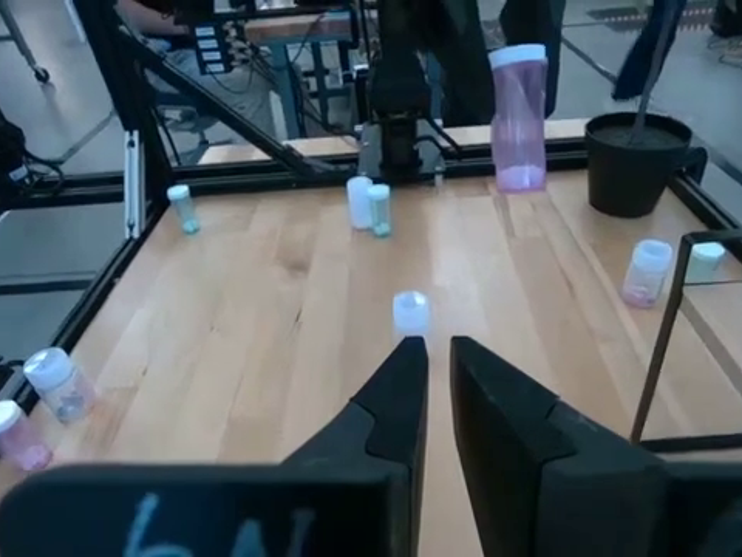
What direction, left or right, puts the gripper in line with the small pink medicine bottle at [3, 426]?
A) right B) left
B)
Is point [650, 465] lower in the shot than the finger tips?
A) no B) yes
B)
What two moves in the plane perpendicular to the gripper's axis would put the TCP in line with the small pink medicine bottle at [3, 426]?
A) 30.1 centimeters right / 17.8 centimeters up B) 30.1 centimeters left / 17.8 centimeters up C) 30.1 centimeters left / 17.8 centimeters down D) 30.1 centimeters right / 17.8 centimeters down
C)
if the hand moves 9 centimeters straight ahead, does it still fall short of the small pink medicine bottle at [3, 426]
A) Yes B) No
A)
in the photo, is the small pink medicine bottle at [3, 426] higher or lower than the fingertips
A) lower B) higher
A)
